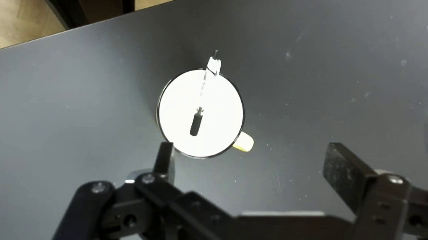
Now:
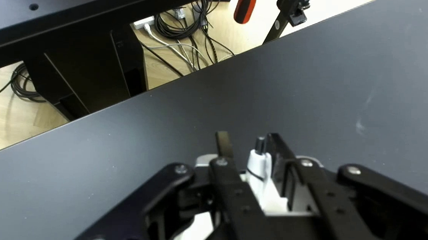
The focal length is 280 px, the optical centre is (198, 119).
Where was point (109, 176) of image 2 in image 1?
[117, 66]
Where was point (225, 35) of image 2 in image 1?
out of view
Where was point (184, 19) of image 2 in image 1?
out of view
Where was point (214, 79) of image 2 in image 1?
[195, 6]
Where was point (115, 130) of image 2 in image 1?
[122, 34]
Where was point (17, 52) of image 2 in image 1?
out of view
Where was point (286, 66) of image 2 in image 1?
[248, 4]
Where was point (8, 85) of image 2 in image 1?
out of view
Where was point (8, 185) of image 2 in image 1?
[50, 62]
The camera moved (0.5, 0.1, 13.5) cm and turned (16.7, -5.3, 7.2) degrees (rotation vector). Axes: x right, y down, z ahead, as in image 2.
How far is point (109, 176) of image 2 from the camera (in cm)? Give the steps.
Match in image 1: (117, 66)
Lens distortion: small
With the camera's turn undone = (117, 66) rotated by (-16.7, 5.3, -7.2) degrees = (144, 157)
Disparity in x = 144 - 109 = 35 px
Pixels from centre = 144 - 198 = -54 px
Depth = (focal length * move right - pixels from centre * move ahead) / disparity = (280 * 0.5 - (-54) * 13.5) / 35 = (140 - (-729)) / 35 = 869 / 35 = 24.8 cm
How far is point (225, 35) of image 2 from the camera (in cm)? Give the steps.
Match in image 1: out of view, so can't triangulate
Depth: about 121.8 cm
